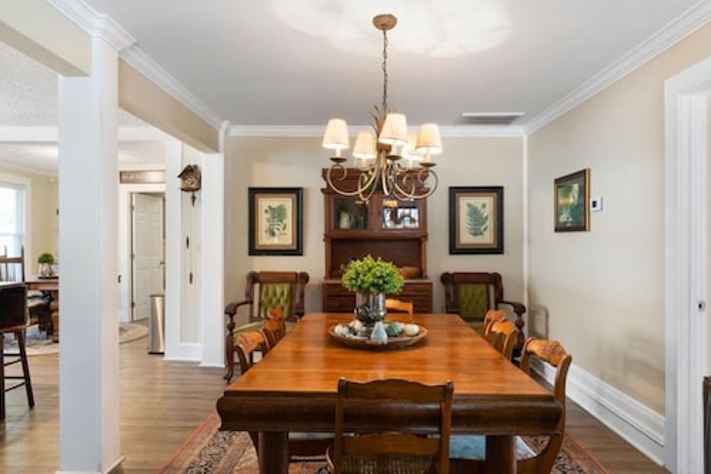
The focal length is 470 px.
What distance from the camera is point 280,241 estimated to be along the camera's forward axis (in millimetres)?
4994

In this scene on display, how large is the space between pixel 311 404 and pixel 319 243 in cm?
349

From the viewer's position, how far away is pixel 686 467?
2.39m

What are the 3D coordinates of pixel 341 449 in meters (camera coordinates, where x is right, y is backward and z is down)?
(-0.04, -1.46, 0.67)

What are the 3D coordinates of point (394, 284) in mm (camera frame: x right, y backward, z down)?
(202, -2369, 244)

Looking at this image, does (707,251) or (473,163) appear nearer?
(707,251)

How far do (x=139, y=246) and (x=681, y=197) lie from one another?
740cm

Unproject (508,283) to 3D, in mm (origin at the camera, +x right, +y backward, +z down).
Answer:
(1623, -4873, 491)

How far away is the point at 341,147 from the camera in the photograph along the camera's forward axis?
8.29 feet

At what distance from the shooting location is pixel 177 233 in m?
5.18

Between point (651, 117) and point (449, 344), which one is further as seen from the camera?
point (651, 117)

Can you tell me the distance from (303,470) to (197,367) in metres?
2.55

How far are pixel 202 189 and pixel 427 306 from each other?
2587mm

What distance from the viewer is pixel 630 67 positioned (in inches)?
119

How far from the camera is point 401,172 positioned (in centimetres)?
283

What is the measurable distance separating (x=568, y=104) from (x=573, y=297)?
1596 mm

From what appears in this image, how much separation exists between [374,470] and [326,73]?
2.63 m

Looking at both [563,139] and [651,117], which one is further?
[563,139]

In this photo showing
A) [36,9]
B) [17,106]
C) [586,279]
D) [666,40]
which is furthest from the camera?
[17,106]

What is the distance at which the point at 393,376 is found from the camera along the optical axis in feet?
5.79

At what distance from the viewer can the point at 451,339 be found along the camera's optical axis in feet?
8.13

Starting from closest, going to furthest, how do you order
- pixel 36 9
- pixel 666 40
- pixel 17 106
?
pixel 36 9, pixel 666 40, pixel 17 106

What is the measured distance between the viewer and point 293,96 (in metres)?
3.91
